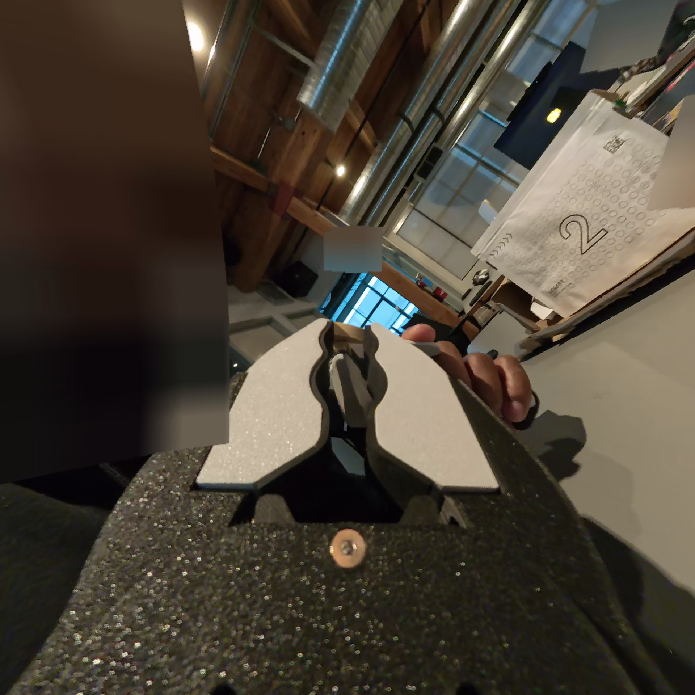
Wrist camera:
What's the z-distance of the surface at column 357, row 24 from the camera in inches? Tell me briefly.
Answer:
From the viewpoint of this photo, the surface at column 357, row 24 is 84.5 inches away.
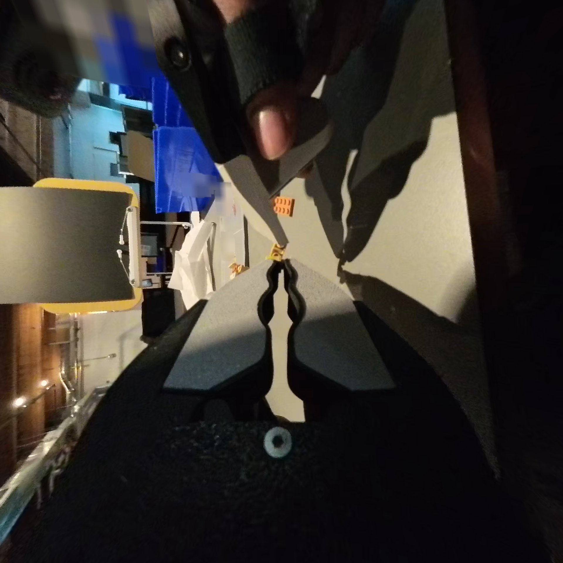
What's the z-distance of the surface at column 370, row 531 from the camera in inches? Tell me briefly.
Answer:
From the viewpoint of this photo, the surface at column 370, row 531 is 1.5 inches away.
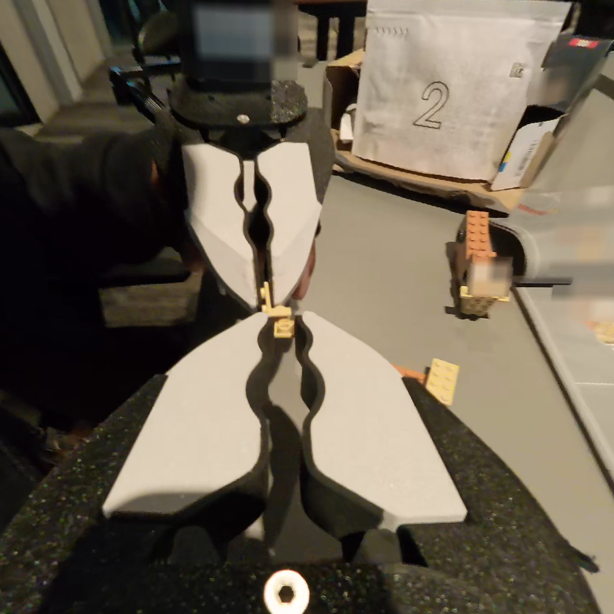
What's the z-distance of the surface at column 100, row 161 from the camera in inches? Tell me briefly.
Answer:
From the viewpoint of this photo, the surface at column 100, row 161 is 10.8 inches away.
